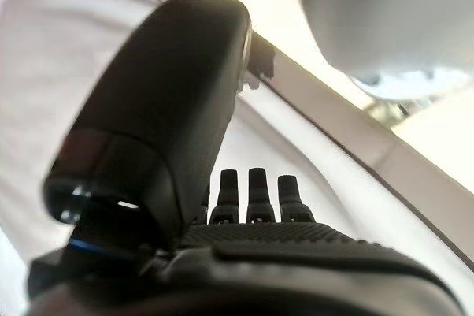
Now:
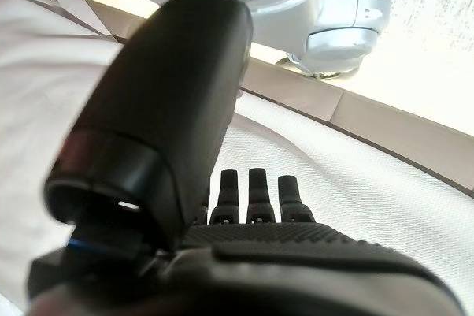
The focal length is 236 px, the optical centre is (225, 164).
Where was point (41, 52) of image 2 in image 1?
[97, 9]
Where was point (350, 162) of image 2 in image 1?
[379, 215]
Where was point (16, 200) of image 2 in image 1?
[39, 149]
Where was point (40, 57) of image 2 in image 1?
[96, 14]
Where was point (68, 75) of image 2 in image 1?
[118, 41]
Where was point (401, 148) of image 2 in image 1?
[434, 211]
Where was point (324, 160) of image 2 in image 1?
[352, 204]
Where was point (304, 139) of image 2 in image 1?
[337, 176]
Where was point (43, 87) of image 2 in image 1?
[91, 47]
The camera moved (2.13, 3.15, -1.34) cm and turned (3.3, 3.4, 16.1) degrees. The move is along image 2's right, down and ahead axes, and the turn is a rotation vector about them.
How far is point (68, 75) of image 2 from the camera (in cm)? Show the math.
In image 1: (118, 41)
Lens distortion: small
Corrected for the turn = (118, 41) rotated by (-3.3, -3.4, -16.1) degrees = (75, 90)
Shift in y = 90 − 75 = 15 px
Pixels from centre = 90 − 164 = -74 px
Depth = (focal length × move down − pixels from centre × move ahead) ÷ shift = (236 × 3.15 − (-74) × (-1.34)) ÷ 15 = (743.4 − 99.16) ÷ 15 = 644.24 ÷ 15 = 42.9 cm
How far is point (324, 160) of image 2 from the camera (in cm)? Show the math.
In image 1: (352, 204)
Lens distortion: small
Corrected for the turn = (352, 204) rotated by (-3.3, -3.4, -16.1) degrees = (343, 182)
Shift in y = 182 − 160 = 22 px
Pixels from centre = 182 − 164 = 18 px
Depth = (focal length × move down − pixels from centre × move ahead) ÷ shift = (236 × 3.15 − 18 × (-1.34)) ÷ 22 = (743.4 − (-24.12)) ÷ 22 = 767.52 ÷ 22 = 34.9 cm
